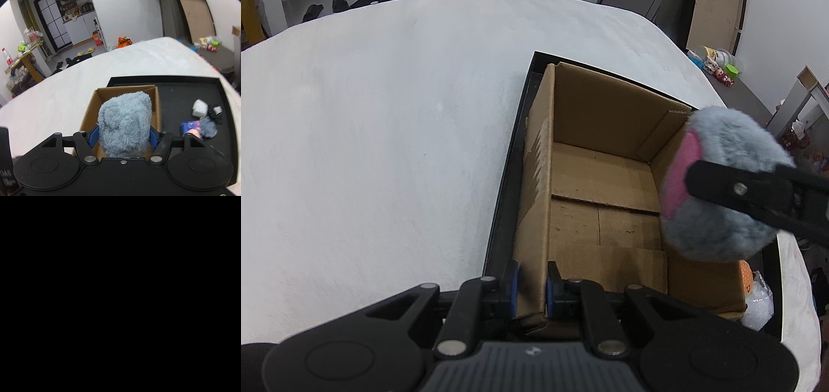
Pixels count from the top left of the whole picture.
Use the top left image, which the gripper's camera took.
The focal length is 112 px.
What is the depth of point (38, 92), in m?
0.556
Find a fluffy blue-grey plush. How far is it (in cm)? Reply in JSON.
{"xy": [125, 123], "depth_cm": 10.8}
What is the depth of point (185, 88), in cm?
32.6
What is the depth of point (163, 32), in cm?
143.7
